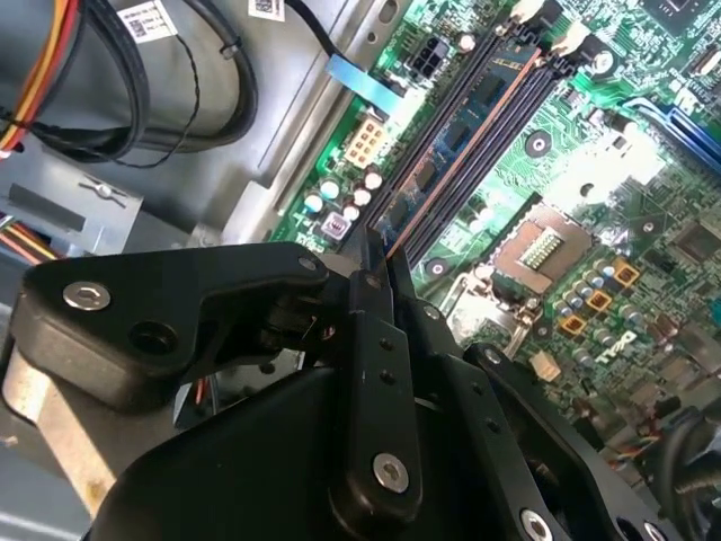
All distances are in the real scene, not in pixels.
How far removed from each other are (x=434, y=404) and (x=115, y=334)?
61 millimetres

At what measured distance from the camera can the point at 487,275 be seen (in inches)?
9.02

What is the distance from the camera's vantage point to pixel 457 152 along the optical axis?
0.182 m

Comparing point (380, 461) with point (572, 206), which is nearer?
point (380, 461)

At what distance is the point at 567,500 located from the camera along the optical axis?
0.282 ft

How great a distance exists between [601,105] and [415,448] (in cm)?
18.4

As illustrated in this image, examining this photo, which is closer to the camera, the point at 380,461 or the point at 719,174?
the point at 380,461

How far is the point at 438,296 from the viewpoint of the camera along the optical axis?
0.235 m

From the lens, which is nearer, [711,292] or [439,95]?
[439,95]

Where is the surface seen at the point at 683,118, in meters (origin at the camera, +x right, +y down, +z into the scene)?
(0.135, -0.063, 0.184)

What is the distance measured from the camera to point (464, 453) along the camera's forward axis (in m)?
0.076

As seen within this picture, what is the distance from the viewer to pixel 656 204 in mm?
214

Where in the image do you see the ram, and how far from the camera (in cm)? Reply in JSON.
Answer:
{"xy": [451, 140], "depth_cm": 19.2}

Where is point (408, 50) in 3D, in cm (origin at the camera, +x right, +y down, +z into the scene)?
(2.0, -8.9, 17.9)

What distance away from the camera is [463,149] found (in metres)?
0.179

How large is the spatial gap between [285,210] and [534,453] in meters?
0.155

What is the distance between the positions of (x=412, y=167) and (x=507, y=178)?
0.152 feet

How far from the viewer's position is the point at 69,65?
14.1 cm
